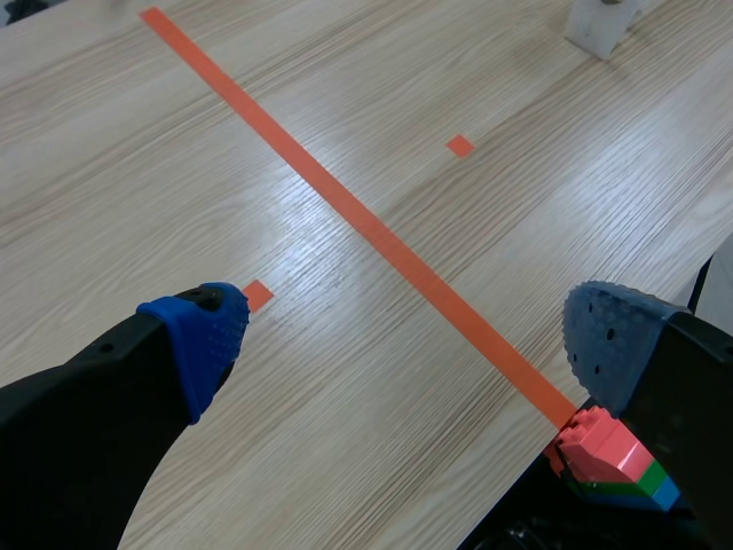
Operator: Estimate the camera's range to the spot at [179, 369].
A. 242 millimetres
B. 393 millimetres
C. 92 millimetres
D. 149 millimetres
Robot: C
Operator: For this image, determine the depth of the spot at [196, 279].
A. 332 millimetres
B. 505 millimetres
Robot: A
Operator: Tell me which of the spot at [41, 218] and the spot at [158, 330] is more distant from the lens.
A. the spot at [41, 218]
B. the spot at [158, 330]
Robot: A
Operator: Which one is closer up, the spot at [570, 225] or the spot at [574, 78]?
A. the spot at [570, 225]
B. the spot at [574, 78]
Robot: A
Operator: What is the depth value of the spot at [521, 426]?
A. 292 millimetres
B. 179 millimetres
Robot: A
